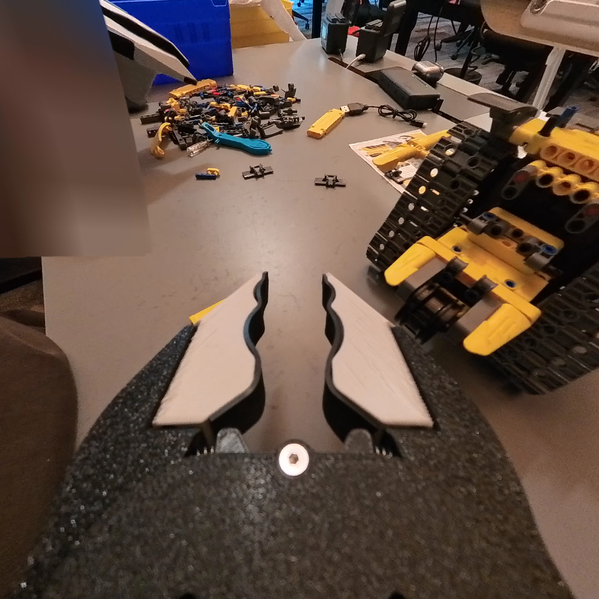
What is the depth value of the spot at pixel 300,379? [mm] Its depth is about 178 millimetres.
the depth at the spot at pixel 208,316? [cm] 10.0 centimetres or so.
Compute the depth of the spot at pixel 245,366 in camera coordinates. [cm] The camera is 7.8 centimetres from the spot at pixel 245,366.
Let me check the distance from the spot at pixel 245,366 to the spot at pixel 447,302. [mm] Roughly 107 millimetres in a straight line.
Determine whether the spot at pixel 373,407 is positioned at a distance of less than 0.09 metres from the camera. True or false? True.
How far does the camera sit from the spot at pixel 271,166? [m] Maybe 0.328 metres.
